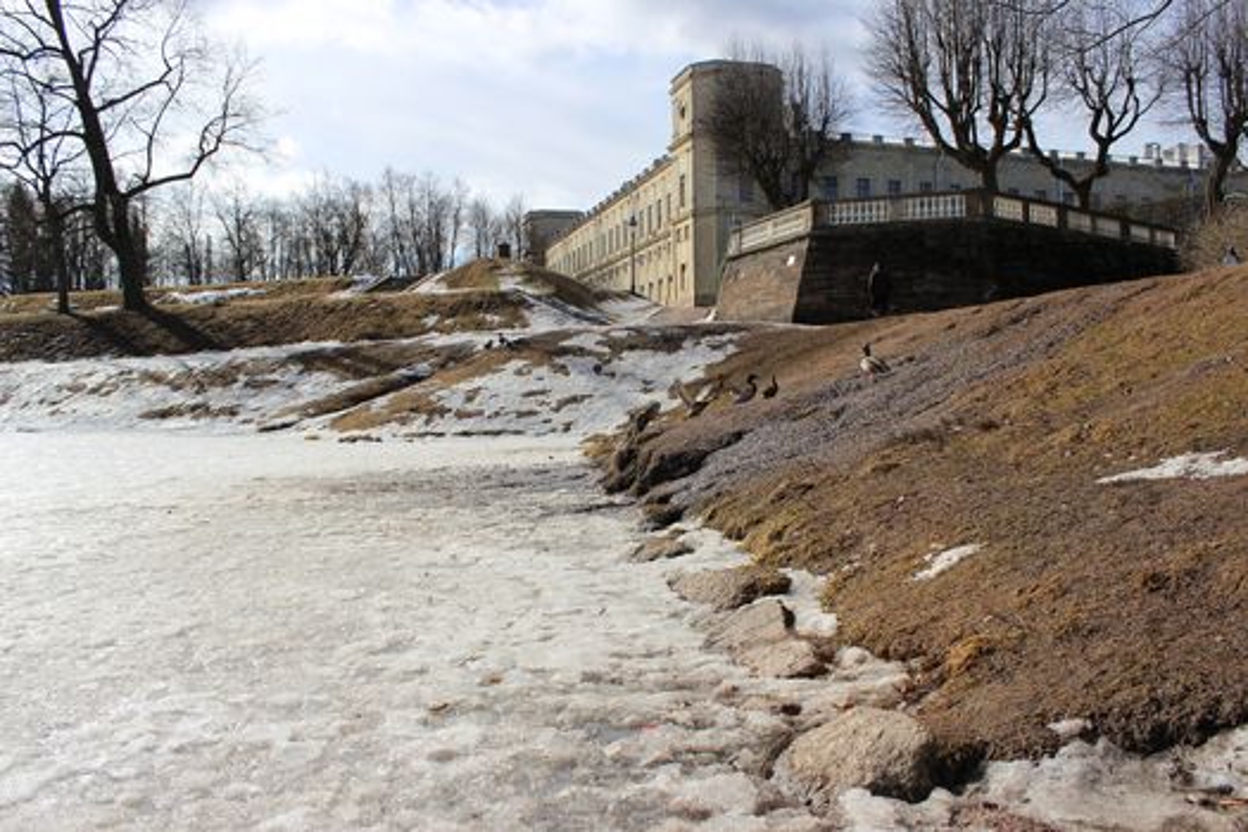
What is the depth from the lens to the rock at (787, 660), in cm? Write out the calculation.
Edges: (740, 660), (821, 657)
Real size parallel to the image plane ≈ 38.3 cm
Size in the image = √((821 − 740)² + (660 − 657)²) = 81 px
Focal length ≈ 1070 px
Distance = focal length × real size / size in the image = 1070 × 38.3 / 81 = 505.9 cm
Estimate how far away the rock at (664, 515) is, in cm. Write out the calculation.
Edges: (643, 511), (685, 511)
Real size parallel to the image plane ≈ 38.2 cm
Size in the image = 685 − 643 = 42 px
Distance = focal length × real size / size in the image = 1070 × 38.2 / 42 = 973.2 cm
